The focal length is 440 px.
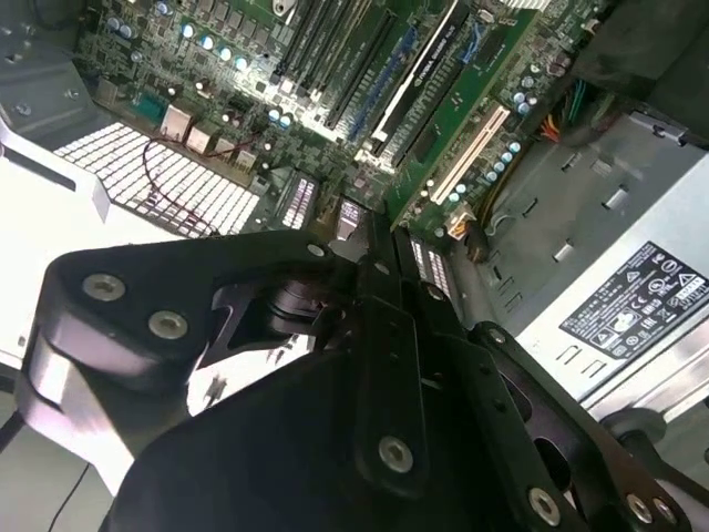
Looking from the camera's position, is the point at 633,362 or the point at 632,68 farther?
the point at 633,362

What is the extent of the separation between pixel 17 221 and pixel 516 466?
49.7cm

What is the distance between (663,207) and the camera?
0.207 meters

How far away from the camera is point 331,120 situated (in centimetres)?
33.1

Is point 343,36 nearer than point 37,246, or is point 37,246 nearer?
point 343,36

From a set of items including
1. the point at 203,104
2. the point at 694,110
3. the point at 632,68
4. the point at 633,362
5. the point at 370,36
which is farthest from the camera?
the point at 203,104

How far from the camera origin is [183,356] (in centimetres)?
6.9

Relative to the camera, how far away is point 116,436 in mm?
64

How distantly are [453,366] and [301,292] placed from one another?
0.137ft

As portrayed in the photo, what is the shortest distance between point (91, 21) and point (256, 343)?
0.324 meters

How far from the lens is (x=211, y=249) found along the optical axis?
95 millimetres

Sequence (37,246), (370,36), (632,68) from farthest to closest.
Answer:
1. (37,246)
2. (370,36)
3. (632,68)

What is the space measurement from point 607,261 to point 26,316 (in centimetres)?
55.9

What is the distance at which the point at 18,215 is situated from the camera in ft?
1.357

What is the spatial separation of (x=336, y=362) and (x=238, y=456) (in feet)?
0.097

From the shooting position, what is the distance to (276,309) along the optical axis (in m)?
0.112

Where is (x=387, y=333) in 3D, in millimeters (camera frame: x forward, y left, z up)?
(93, -7, -15)

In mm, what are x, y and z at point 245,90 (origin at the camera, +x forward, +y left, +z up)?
(328, 81, 129)

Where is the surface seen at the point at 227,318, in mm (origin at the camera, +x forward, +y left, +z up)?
(98, 28, -12)

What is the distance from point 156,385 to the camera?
70mm

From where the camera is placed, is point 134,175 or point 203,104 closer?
point 134,175

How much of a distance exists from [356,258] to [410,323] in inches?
1.48

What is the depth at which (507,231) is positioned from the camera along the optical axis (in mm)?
315
